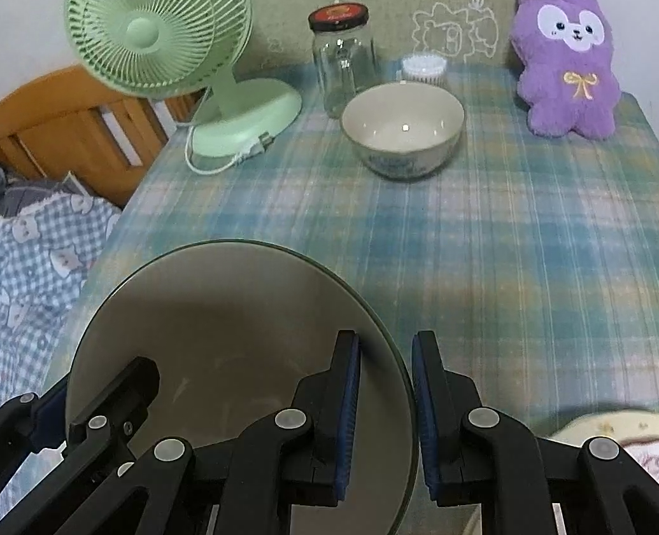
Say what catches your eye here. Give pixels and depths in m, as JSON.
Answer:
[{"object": "bowl", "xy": [233, 380], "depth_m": 0.168}]

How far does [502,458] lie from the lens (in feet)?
0.21

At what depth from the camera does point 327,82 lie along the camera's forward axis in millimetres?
429

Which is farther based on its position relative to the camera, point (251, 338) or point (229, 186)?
point (229, 186)

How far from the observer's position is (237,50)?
364mm

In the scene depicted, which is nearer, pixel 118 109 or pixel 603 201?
pixel 603 201

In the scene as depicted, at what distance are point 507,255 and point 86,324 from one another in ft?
1.46

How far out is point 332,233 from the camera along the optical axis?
379 mm

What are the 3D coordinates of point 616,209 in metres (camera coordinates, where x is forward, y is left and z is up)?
(0.324, -0.295, 0.057)

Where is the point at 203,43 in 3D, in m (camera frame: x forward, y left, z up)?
(0.326, 0.131, 0.214)

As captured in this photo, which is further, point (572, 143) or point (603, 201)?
point (572, 143)

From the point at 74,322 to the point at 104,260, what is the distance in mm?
86

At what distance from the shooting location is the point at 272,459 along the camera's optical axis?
6.9cm

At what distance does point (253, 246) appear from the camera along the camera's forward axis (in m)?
0.14

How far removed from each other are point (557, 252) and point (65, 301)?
0.84m

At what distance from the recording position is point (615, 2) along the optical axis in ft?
1.09

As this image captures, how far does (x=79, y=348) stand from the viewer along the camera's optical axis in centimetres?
12.7

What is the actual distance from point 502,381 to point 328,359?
0.19 m
